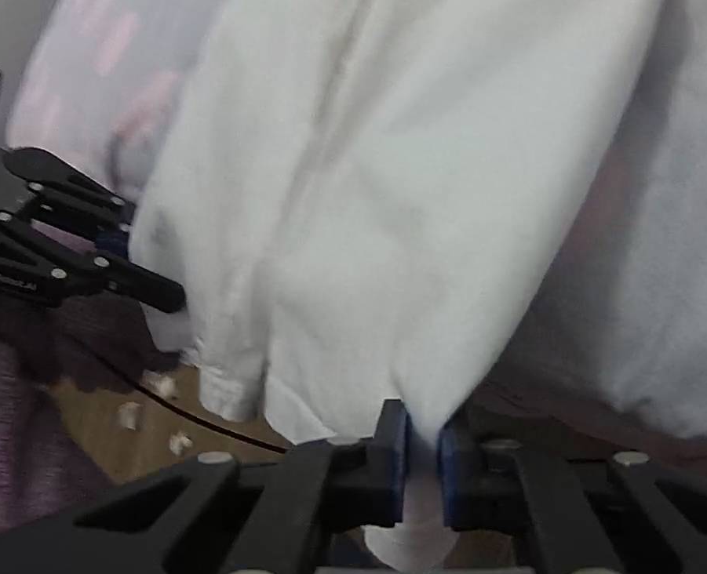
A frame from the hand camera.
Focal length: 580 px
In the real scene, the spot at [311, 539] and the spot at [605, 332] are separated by 11.6 centimeters, point to point.
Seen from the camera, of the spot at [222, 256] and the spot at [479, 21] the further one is the spot at [222, 256].
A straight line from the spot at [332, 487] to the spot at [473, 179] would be 8.8 centimeters long.
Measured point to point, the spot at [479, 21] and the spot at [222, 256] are 15.7 centimeters apart.
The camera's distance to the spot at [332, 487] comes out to 9.3 centimeters.
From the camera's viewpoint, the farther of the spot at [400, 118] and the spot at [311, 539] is the spot at [400, 118].
